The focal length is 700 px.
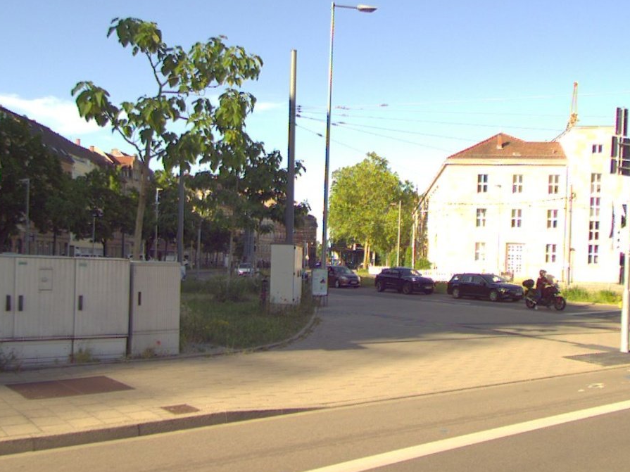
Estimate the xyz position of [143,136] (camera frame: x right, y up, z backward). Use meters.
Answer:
(-2.87, 1.60, -11.56)

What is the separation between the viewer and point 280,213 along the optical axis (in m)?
30.2

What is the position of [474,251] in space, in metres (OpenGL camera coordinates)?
(16.71, -1.68, -76.03)

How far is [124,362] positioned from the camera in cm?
919

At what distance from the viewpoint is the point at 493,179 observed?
7614 centimetres

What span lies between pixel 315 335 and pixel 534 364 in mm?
3969

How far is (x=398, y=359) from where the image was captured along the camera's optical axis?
11.3 meters

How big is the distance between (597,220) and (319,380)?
7071cm

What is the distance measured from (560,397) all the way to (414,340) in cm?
493

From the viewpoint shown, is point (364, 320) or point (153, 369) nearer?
point (153, 369)

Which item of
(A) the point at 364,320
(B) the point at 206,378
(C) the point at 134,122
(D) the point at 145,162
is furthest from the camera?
(A) the point at 364,320

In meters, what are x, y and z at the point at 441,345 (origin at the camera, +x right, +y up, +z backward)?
(2.37, -2.00, -13.44)

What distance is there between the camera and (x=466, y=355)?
12332 mm

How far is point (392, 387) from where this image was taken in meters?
9.21

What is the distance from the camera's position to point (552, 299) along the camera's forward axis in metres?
32.3

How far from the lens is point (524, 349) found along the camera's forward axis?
13.8 meters

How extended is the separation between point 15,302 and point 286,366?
3805 mm

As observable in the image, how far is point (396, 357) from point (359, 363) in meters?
1.06

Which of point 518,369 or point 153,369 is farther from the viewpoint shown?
point 518,369

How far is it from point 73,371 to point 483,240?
71.0 meters

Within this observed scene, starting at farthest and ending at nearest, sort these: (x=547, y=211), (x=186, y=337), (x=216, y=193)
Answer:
(x=547, y=211), (x=216, y=193), (x=186, y=337)

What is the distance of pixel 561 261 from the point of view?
75137mm
